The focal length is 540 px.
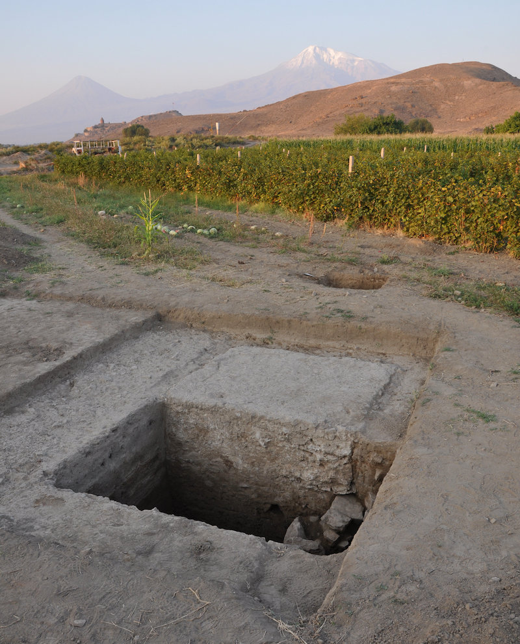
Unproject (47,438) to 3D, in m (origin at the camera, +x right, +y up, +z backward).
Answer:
(-1.45, -0.80, -3.69)

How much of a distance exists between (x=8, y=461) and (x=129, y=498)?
0.96 metres

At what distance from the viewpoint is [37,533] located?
2.78 metres

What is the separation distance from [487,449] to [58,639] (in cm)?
249

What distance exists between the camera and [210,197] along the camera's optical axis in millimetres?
14008

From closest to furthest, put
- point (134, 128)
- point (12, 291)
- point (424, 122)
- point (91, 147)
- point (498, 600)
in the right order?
point (498, 600) → point (12, 291) → point (91, 147) → point (424, 122) → point (134, 128)

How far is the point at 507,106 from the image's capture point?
55.7m

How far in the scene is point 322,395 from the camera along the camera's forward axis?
412 cm

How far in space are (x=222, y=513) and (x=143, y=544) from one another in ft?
5.86

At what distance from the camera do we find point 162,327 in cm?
571

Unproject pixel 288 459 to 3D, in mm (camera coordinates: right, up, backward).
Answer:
(206, -1005, -3943)

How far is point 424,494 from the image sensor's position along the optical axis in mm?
2867

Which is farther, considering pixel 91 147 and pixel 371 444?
pixel 91 147

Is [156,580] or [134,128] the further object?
[134,128]

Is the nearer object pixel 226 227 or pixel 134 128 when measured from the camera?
pixel 226 227

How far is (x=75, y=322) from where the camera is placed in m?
5.54

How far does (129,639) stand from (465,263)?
6.97 meters

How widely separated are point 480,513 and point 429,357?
7.77 ft

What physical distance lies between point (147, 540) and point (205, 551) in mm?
308

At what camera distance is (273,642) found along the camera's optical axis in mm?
2047

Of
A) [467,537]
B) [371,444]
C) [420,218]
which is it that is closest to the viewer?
[467,537]

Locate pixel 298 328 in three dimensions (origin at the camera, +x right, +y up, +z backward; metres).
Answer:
(0.39, -0.07, -5.42)

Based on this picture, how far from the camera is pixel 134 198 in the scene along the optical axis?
45.2 feet
